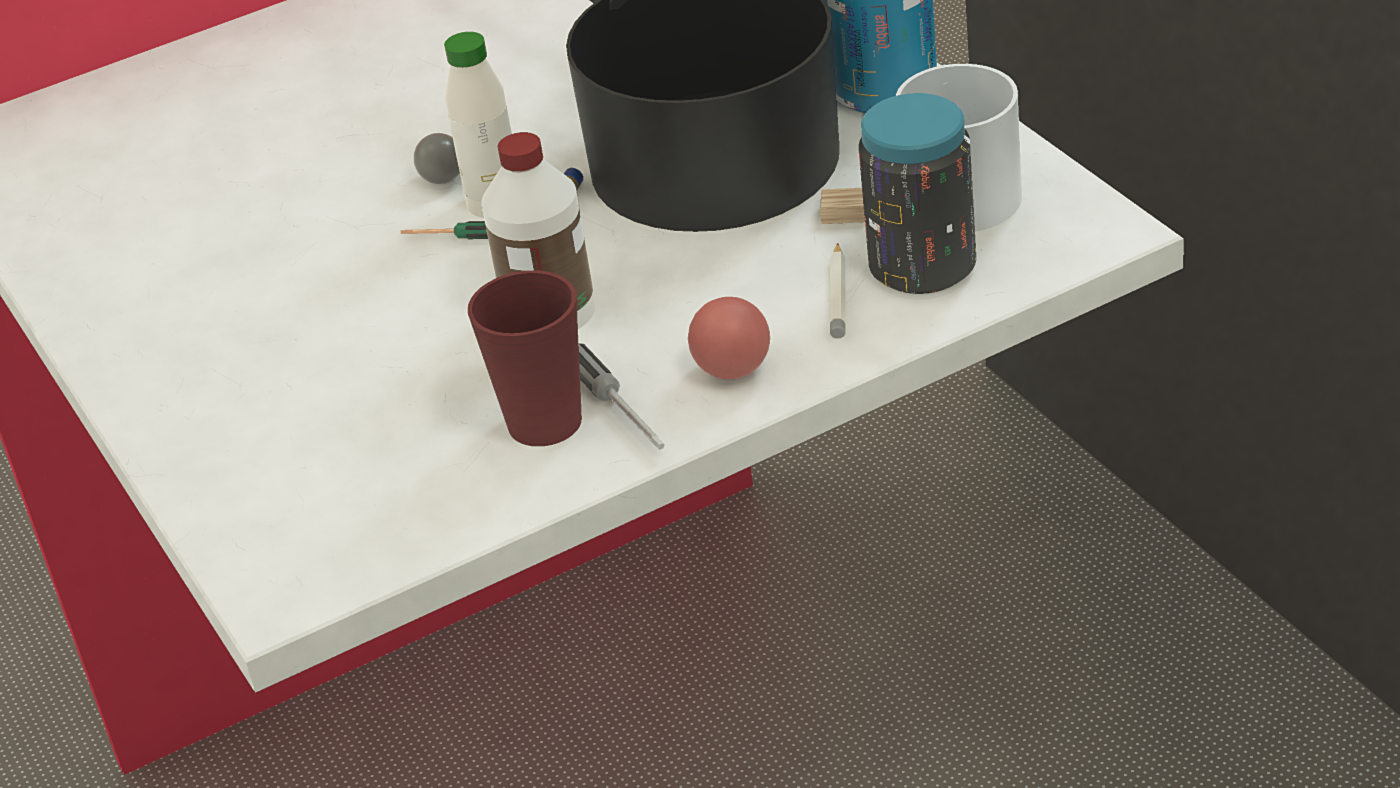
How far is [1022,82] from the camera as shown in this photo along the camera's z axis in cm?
266.5

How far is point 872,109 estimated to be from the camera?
5.880 feet

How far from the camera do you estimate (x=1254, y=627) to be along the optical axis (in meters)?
2.615

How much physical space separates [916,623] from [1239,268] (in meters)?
0.515

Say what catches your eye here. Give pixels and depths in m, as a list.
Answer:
- bottle (536, 219): 1.775 m
- ball (436, 158): 1.985 m

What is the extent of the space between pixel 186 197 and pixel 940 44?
5.708ft

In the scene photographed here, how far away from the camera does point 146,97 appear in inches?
85.45

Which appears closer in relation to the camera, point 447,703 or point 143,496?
point 143,496

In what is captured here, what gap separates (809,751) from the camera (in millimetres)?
2549

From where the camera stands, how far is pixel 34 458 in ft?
7.824

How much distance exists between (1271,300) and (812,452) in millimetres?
664

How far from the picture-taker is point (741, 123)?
1.864 metres

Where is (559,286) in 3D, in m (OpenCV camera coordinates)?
(-0.094, -0.072, 1.718)

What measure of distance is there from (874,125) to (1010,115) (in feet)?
0.401

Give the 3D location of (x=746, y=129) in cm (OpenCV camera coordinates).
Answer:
(3.4, -19.2, 186.8)

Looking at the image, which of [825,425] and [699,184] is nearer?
[825,425]

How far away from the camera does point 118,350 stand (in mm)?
1885

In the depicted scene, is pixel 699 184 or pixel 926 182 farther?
pixel 699 184
